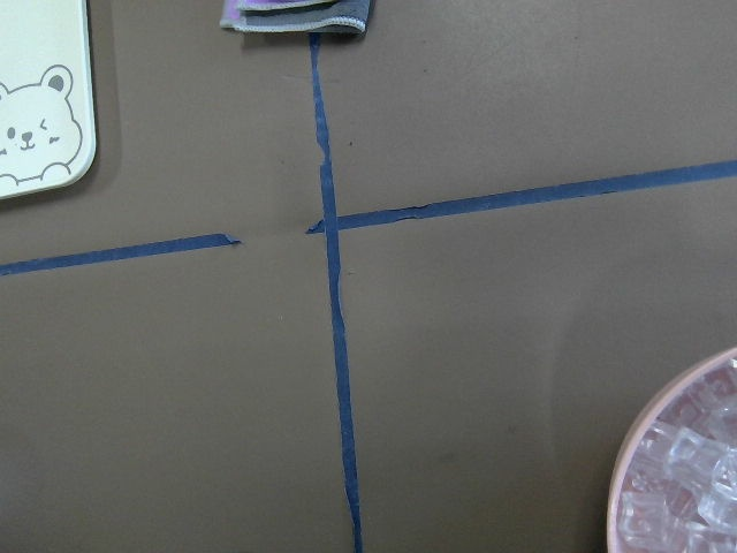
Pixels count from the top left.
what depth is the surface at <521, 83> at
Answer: 0.366 meters.
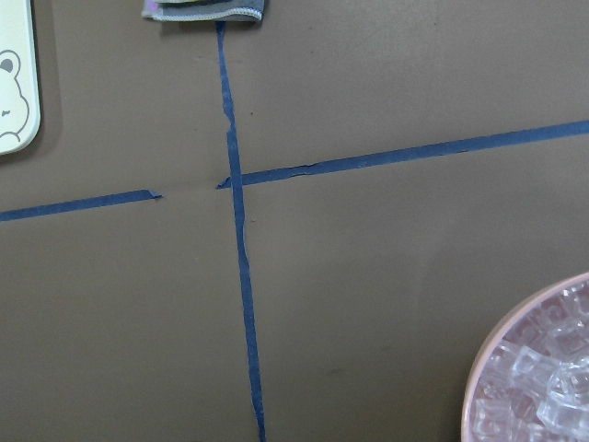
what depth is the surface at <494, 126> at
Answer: 0.334 meters.
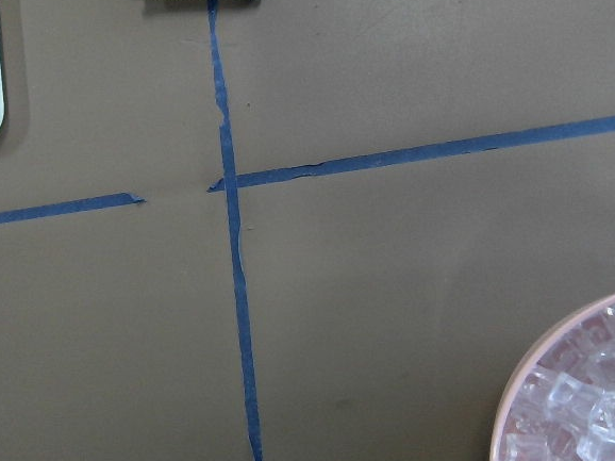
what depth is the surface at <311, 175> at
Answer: 0.367 meters.
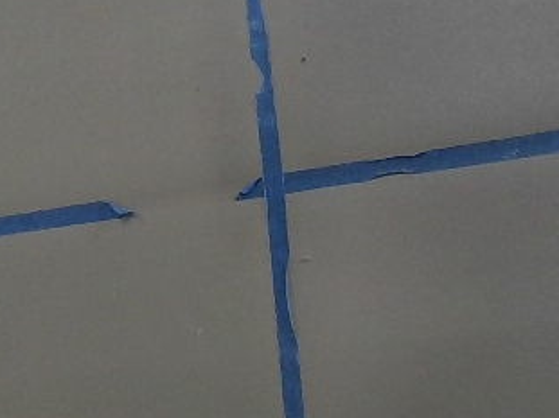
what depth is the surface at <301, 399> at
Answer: 0.383 meters.
